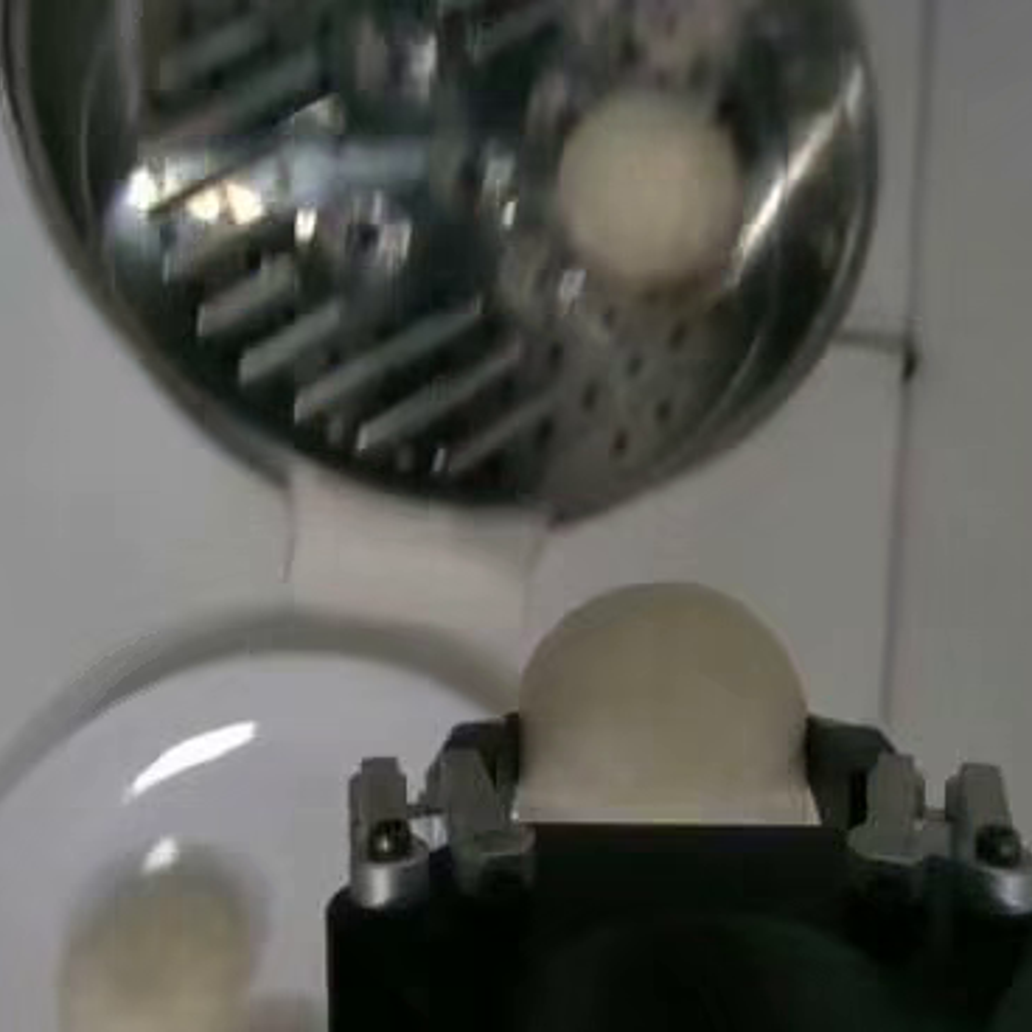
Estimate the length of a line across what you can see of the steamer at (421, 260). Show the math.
Physical span: about 30.4 cm
Edge pixels: (71, 260), (865, 260)
Span in pixels = 865 - 71 = 794 px
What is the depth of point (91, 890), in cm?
44.7
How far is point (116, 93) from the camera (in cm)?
35.0
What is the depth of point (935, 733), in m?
0.527
